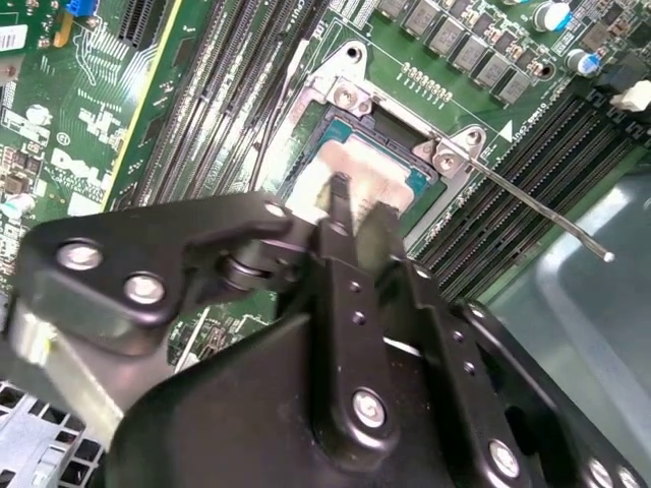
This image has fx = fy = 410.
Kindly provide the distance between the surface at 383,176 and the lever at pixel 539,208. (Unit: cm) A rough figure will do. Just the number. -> 6
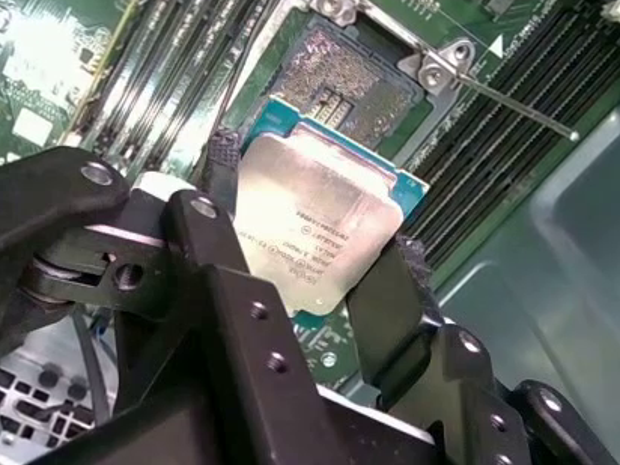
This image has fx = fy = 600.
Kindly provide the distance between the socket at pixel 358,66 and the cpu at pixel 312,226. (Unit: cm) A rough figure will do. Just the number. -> 10
